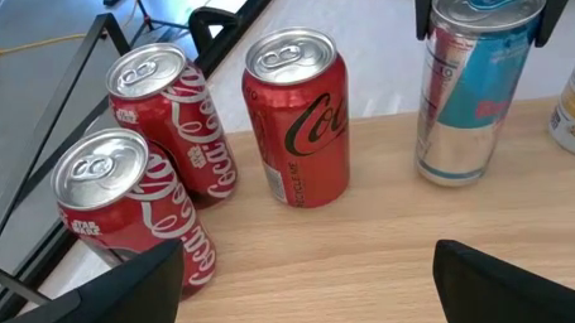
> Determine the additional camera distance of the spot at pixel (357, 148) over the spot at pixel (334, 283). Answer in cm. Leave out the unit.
7.7
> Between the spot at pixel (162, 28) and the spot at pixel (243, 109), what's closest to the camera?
spot at pixel (243, 109)
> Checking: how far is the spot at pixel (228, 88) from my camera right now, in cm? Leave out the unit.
50.7
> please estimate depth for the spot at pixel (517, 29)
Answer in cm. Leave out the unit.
21.3
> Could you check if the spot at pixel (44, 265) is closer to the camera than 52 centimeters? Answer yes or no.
yes
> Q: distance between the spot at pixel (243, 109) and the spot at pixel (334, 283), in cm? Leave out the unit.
26.1
